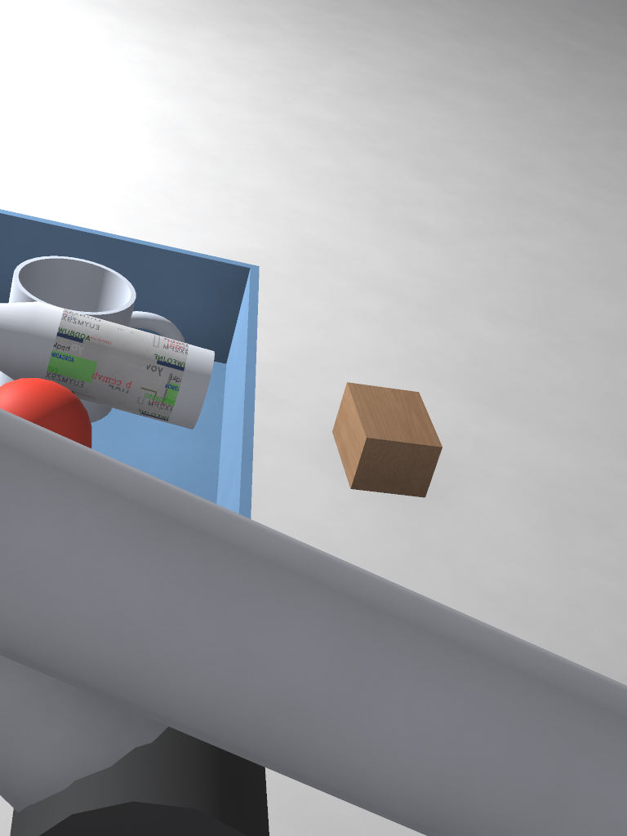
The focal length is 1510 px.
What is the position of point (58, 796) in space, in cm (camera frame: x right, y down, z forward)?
(-7.5, 11.1, 44.4)

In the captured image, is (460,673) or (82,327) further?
(82,327)

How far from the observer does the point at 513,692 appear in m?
0.413

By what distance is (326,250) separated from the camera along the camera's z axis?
1222mm

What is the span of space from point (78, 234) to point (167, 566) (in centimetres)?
59.4

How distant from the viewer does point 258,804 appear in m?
0.465

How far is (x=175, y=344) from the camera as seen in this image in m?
0.833

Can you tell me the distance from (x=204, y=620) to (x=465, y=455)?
0.606 metres

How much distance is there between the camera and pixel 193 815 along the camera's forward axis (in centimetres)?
43.6

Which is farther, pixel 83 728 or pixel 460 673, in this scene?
pixel 83 728

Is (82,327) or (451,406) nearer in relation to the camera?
(82,327)

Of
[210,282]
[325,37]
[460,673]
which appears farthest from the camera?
[325,37]

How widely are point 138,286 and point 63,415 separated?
213mm

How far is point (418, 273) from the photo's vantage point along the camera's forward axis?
122.7 cm

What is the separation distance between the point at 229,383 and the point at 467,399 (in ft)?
0.639

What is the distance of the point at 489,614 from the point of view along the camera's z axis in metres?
0.842

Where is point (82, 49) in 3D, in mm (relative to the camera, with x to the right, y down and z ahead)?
(-229, -366, 1501)

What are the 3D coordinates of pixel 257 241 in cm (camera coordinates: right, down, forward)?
(-4.4, -14.1, 120.3)

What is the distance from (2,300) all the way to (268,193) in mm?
370

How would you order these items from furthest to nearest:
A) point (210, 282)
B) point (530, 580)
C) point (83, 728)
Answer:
1. point (210, 282)
2. point (530, 580)
3. point (83, 728)

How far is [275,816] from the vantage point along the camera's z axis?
0.668 metres

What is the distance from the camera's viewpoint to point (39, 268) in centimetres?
90.6

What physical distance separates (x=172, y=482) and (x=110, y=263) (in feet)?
0.576
